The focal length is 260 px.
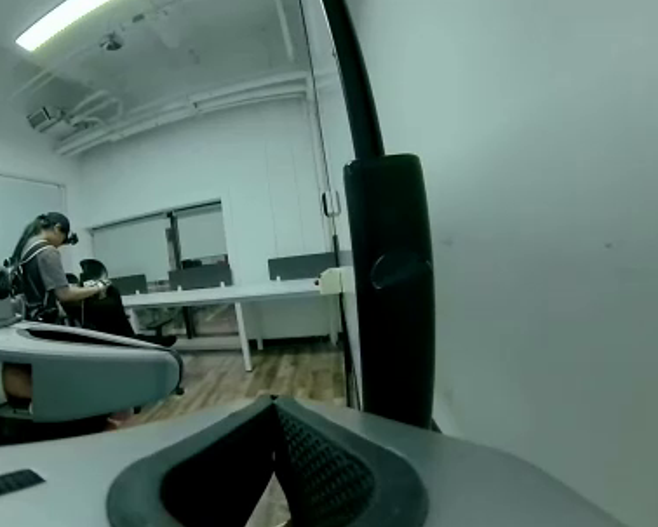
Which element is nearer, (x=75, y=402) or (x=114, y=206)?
(x=75, y=402)

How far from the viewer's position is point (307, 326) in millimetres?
2828

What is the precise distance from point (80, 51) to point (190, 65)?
4.506ft

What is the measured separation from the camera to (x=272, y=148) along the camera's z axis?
2788 millimetres

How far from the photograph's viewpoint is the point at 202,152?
2.74 meters

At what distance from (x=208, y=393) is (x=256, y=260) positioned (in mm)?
1492

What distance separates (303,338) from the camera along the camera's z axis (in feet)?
9.31

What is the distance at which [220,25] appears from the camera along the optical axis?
2.04 metres

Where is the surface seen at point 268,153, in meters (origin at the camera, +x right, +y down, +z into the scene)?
(-0.647, -1.251, 2.789)

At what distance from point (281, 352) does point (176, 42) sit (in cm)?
362.8

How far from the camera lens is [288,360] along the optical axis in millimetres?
2460

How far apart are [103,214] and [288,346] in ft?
10.01

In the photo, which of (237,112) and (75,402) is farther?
(237,112)

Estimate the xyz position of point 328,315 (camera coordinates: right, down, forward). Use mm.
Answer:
(-1, 563, 2830)

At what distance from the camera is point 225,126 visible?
8.970ft

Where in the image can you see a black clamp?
(390, 289)

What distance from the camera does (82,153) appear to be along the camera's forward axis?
2.60 m
